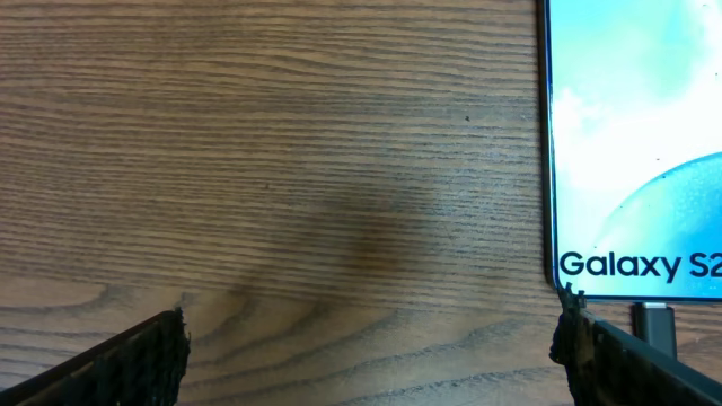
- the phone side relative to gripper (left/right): Right
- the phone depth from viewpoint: 14 centimeters
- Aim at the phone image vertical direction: Up
